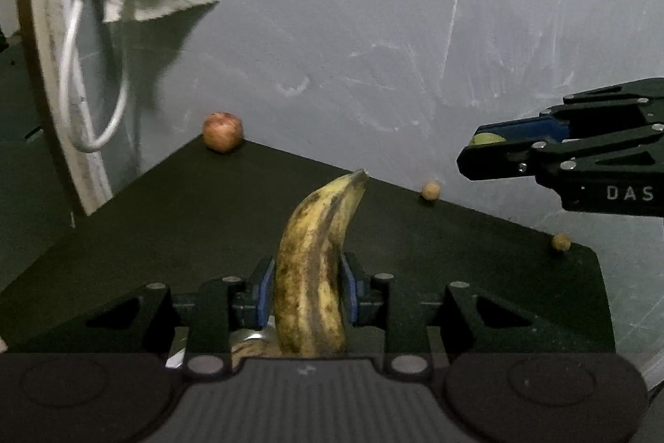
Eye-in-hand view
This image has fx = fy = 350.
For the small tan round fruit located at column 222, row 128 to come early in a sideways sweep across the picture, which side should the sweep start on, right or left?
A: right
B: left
B
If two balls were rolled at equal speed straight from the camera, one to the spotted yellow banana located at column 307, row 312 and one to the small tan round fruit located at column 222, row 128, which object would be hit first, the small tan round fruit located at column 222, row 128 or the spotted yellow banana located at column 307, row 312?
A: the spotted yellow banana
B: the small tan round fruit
A
